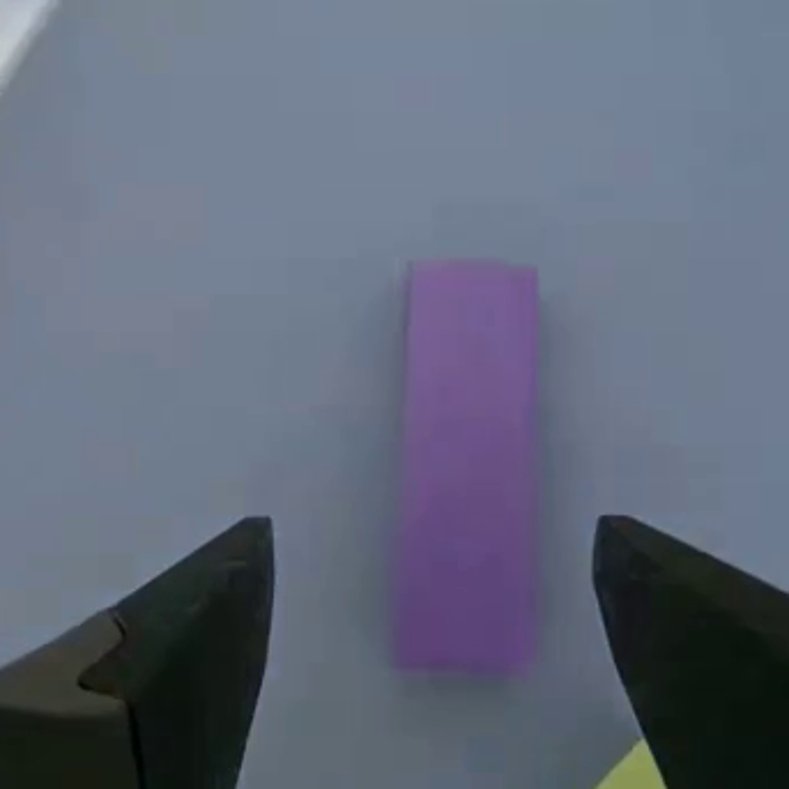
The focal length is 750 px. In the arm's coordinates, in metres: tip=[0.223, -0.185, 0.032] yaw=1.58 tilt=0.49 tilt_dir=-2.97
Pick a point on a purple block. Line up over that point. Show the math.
Purple block: at (465, 530)
Where the gripper would land: (430, 538)
Error right in the image ≈ 0.007 m
Error up in the image ≈ 0.002 m
Image right, in the arm's axes = (cos(yaw), sin(yaw)) = (cos(1.58), sin(1.58)) = (-0.009, 1.000)
Image up, in the arm's axes = (-sin(yaw), cos(yaw)) = (-1.000, -0.009)
Move = error right × image right + error up × image up = 0.007 × (-0.009, 1.000) + 0.002 × (-1.000, -0.009) = (-0.002, 0.007) m
Target = tip + move = (0.223, -0.185) + (-0.002, 0.007) = (0.221, -0.178) m
Distance to move = √((-0.002)² + 0.007²) = 0.007 m
Lined up before moving (within 0.02 m)? 0.007 < 0.02, so yes
